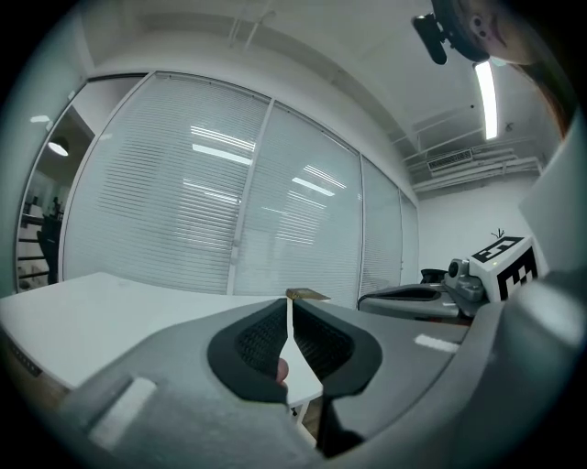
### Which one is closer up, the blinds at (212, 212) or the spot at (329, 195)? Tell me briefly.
The blinds at (212, 212), by the look of it.

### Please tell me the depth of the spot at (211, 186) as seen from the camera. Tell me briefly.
Its depth is about 27.5 inches.

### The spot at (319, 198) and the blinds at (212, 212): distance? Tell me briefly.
Just about 30.4 inches.

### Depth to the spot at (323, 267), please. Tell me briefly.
It's roughly 40.3 inches from the lens.

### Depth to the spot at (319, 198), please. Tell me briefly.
Maybe 42.3 inches.

